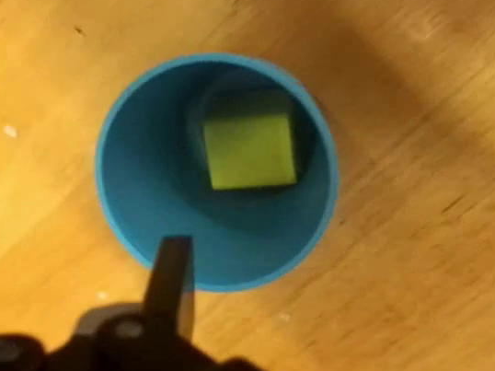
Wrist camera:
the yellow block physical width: 0.035 m
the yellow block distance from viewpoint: 0.259 m
